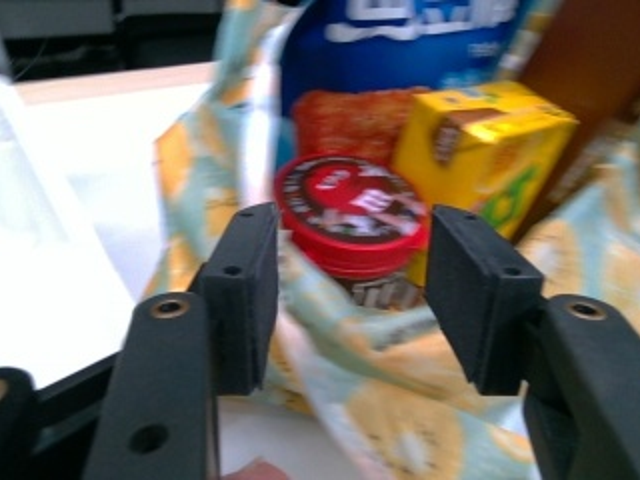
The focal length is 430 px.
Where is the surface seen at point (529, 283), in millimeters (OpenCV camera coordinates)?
(36, 7, 74)

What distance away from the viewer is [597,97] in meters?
0.187

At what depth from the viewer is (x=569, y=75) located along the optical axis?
0.191m

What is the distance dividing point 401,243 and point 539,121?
8.1 centimetres

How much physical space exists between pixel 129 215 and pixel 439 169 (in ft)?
0.603

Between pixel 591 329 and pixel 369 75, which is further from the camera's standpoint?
pixel 369 75

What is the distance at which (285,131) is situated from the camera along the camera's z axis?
0.199 metres

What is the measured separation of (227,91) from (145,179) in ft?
0.520

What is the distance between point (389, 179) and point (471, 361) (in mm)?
118

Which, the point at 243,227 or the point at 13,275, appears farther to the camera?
the point at 13,275

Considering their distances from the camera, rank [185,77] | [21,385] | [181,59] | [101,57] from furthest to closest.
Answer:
[101,57] → [181,59] → [185,77] → [21,385]

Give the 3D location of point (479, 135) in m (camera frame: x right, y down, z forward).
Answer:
(0.060, -0.040, 0.162)

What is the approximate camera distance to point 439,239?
97 mm

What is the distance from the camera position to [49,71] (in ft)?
5.513

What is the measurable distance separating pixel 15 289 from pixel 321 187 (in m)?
0.157

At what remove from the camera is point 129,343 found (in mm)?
64

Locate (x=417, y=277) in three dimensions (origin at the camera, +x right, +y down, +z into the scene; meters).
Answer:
(0.047, 0.018, 0.210)

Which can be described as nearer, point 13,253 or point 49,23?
point 13,253

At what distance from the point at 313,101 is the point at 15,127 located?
0.124 metres

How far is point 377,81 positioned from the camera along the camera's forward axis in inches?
7.09

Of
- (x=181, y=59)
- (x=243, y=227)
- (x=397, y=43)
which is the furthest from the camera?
(x=181, y=59)

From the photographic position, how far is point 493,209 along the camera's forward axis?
0.659ft

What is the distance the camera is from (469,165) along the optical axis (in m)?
0.170
